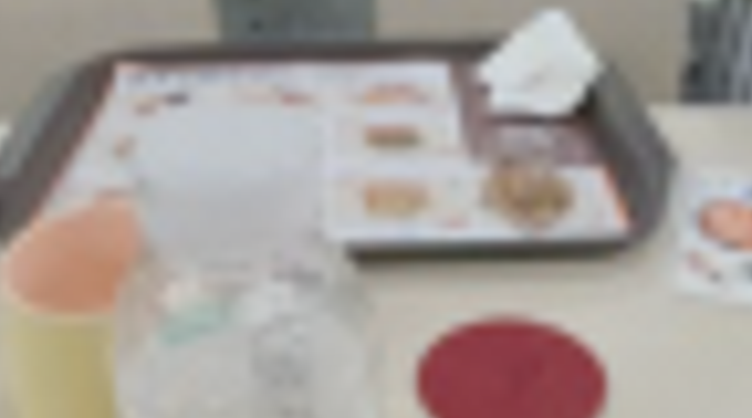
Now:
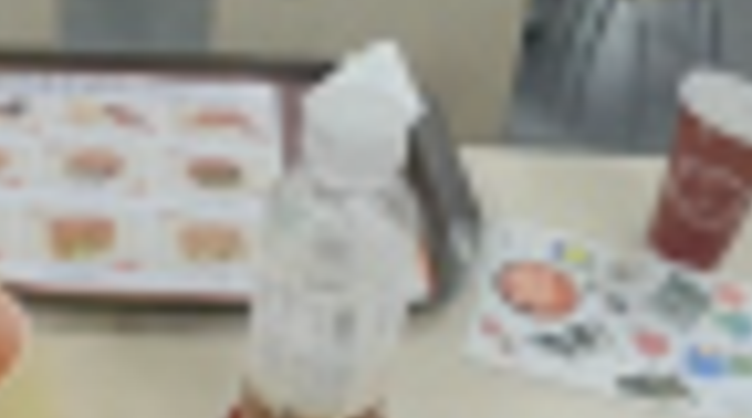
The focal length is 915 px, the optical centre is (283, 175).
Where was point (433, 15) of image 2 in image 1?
[596, 6]
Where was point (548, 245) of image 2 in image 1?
[744, 186]
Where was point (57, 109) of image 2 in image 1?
[222, 95]
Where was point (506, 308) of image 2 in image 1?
[710, 244]
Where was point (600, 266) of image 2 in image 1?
out of view
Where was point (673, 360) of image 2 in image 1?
out of view
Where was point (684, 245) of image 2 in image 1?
out of view
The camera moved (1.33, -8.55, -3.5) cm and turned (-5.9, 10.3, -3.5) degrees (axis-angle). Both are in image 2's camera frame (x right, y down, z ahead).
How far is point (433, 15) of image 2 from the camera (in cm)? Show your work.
Match in image 1: (596, 6)
Lens distortion: too large to triangulate
Depth by eye ≈ 97.9 cm
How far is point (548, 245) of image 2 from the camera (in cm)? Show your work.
Match in image 1: (744, 186)
Lens distortion: too large to triangulate
Depth by eye ≈ 63.2 cm
